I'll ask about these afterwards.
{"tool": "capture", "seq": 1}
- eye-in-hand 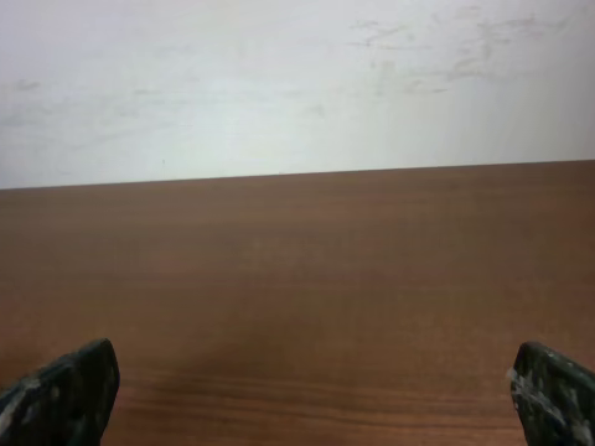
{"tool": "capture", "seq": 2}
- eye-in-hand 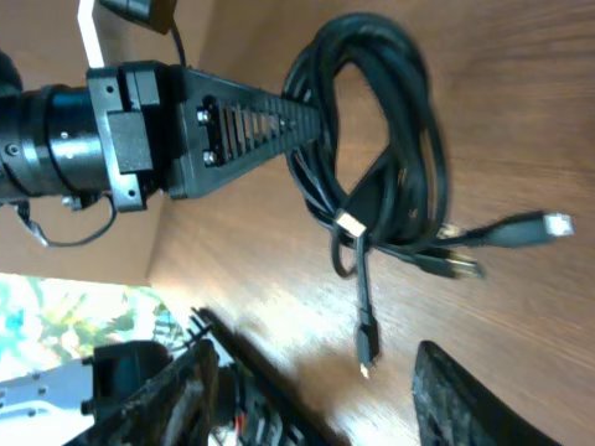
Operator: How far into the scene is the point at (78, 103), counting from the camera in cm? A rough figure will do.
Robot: about 20 centimeters
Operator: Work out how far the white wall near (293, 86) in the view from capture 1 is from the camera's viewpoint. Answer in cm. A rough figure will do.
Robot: about 58 centimeters
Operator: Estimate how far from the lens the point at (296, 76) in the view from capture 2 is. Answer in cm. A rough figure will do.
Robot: about 22 centimeters
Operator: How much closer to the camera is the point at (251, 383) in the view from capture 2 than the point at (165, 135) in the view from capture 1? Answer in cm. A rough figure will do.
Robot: 22 centimeters
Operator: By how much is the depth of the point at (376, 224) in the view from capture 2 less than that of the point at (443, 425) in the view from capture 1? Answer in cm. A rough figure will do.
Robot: 8 centimeters
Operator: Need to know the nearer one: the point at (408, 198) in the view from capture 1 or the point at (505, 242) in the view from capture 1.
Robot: the point at (505, 242) in the view from capture 1
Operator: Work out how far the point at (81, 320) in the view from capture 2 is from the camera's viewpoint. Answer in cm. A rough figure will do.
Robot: about 246 centimeters
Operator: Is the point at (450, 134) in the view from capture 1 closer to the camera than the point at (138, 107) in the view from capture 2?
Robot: no
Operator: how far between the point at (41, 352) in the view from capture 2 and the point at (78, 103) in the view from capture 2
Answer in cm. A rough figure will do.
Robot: about 268 centimeters
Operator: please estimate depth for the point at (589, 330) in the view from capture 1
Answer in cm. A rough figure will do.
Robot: about 30 centimeters
